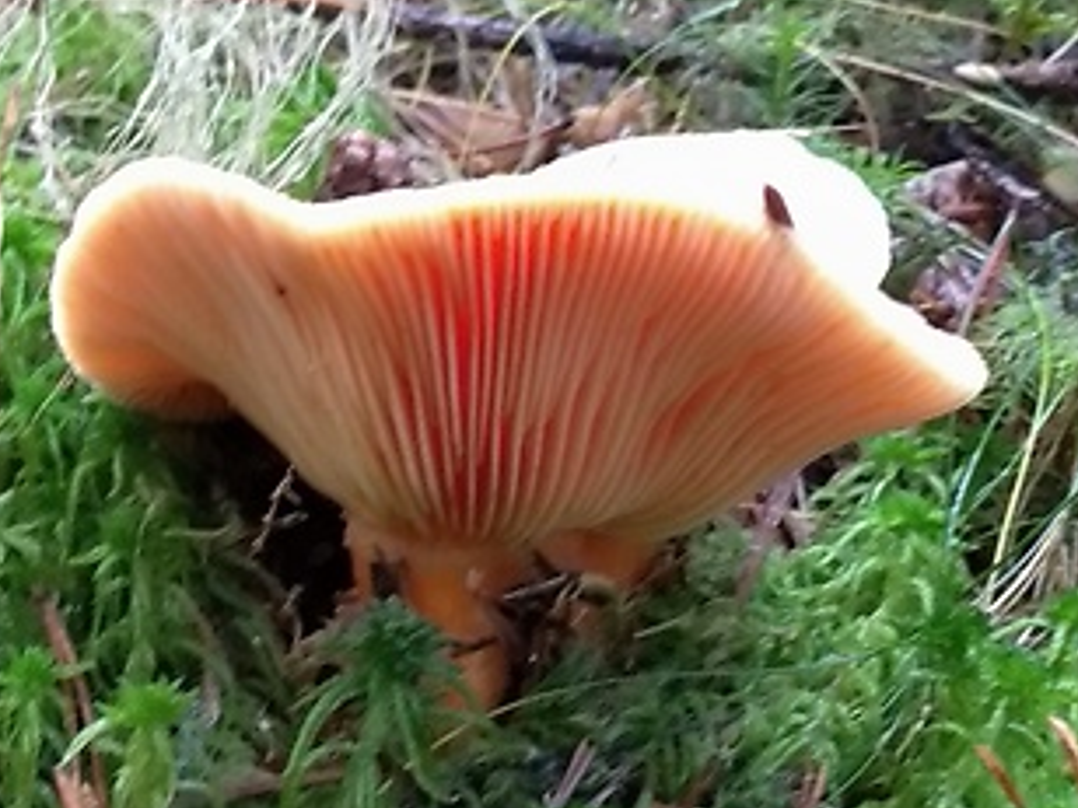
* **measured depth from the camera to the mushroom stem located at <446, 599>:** 0.248 metres
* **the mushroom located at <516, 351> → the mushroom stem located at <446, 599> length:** 0.039 metres
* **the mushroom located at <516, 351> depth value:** 0.217 metres
